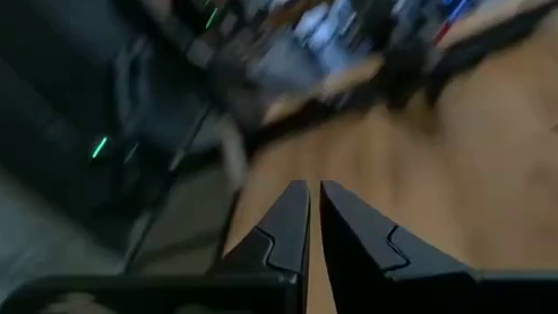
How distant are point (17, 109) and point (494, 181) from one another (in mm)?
1529

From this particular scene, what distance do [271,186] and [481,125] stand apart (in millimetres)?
380

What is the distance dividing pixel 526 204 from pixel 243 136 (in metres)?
0.565

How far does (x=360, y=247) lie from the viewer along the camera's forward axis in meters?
0.069

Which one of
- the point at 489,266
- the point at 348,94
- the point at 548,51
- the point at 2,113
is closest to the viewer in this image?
the point at 489,266

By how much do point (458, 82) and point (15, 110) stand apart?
1.462 m

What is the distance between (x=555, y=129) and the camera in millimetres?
461

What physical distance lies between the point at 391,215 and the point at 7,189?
1.404m

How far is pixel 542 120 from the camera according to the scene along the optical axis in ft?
1.578

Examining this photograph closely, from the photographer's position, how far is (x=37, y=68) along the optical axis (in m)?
1.373

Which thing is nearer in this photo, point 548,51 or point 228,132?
point 548,51

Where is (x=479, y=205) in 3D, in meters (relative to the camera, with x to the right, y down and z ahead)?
(0.242, 0.059, 0.441)

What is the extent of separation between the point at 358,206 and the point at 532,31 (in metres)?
0.735

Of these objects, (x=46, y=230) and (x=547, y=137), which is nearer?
(x=547, y=137)

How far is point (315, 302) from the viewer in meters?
0.471

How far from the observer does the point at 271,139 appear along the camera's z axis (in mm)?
844

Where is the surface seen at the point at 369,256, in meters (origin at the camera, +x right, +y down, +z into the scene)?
(0.016, 0.017, 0.065)

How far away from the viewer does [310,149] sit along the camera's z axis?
2.424 ft

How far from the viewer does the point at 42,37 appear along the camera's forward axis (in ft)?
4.516

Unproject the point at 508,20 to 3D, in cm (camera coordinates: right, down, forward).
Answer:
(44.8, -26.4, 69.0)

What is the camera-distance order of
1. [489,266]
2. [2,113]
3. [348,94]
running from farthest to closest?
[2,113] → [348,94] → [489,266]

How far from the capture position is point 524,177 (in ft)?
1.430

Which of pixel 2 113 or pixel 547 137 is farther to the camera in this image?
pixel 2 113
